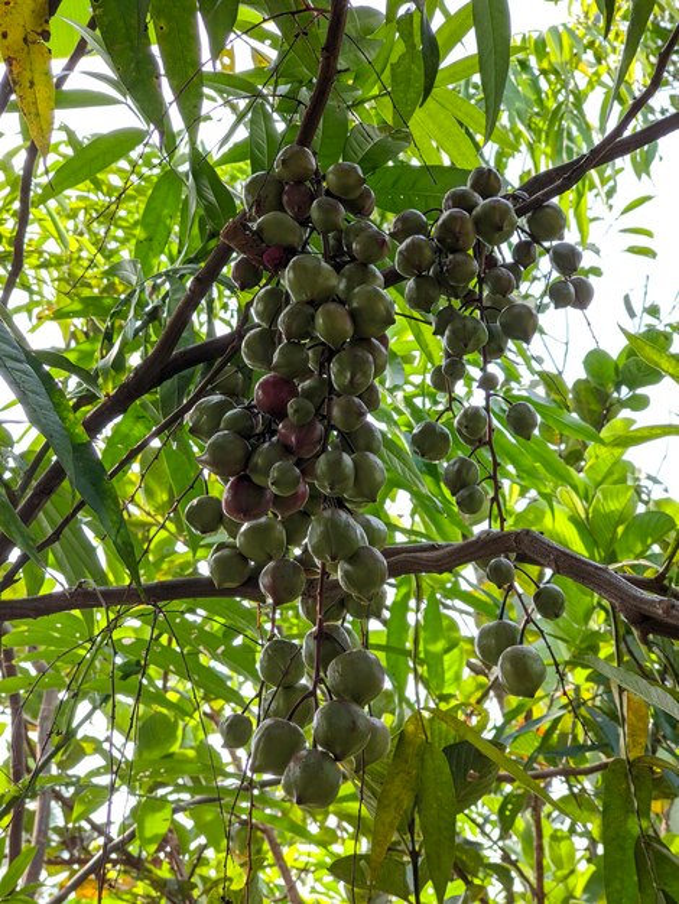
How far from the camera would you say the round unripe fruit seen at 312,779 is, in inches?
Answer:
28.4 inches
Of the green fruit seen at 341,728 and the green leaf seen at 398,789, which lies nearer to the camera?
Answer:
the green fruit
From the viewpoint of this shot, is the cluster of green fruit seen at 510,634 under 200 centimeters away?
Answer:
yes
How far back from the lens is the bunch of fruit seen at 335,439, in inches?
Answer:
32.8 inches
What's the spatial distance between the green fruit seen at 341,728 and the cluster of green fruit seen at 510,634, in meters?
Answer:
0.169 meters
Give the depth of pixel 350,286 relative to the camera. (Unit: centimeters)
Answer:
81.2 centimeters
